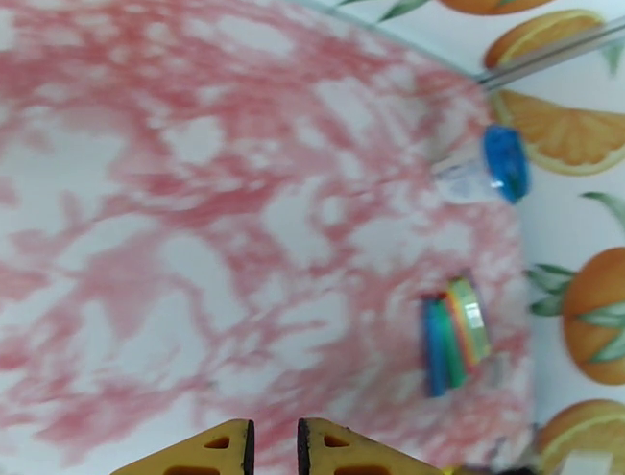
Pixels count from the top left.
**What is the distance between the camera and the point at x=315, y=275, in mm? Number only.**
340

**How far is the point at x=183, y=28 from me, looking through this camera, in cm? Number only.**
29.0

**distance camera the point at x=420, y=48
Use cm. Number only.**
59.0

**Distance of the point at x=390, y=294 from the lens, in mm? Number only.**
400

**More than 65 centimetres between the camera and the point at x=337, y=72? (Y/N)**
N

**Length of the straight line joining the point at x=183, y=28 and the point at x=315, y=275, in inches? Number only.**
9.2

